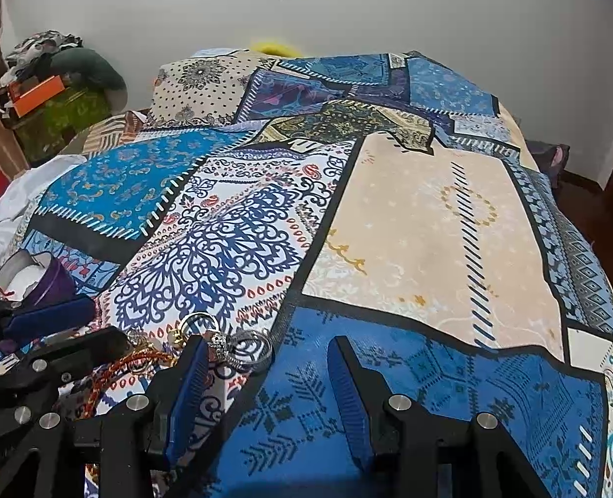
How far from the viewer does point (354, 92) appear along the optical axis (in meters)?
0.579

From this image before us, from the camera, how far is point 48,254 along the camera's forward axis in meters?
0.187

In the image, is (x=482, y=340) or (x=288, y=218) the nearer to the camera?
(x=482, y=340)

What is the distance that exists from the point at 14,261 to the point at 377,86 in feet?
2.284

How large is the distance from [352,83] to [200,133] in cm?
38.2

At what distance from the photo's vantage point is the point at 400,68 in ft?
2.029

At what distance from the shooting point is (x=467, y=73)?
1135mm

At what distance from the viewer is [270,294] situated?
15.0cm

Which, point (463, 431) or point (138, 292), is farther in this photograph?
point (138, 292)

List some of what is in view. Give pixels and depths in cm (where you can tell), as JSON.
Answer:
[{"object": "red-gold beaded chain", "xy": [126, 362]}, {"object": "patchwork bedspread", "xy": [423, 238], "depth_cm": 19.3}]

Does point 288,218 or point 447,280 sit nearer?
point 447,280

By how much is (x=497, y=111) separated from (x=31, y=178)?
1.248 m

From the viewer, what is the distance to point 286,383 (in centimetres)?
11.4

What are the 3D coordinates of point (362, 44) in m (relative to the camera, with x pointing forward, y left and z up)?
(1.147, -0.287, 0.924)

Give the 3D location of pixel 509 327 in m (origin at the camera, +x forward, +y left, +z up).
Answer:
(0.139, -0.115, -0.040)

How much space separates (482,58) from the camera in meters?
1.056

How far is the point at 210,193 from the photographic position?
277 millimetres

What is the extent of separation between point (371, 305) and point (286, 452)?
78 mm
